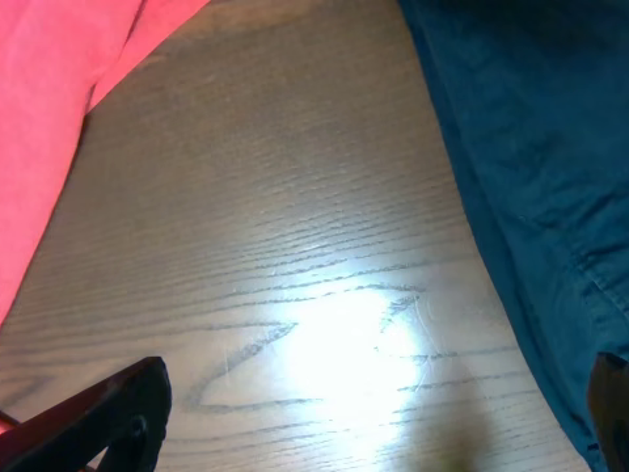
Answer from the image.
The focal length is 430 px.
Operator: is the coral-red cloth at (51, 50) more right than the gripper fingers
Robot: No.
Operator: How far off is the navy cloth at (616, 102) from the hand's fingertips in inches?
Robot: 8.3
Operator: The coral-red cloth at (51, 50) — how far ahead of the fingertips along the approach axis in inches?
Robot: 7.8
Operator: tell me up or down in the wrist image to point at the coral-red cloth at (51, 50)
Robot: up
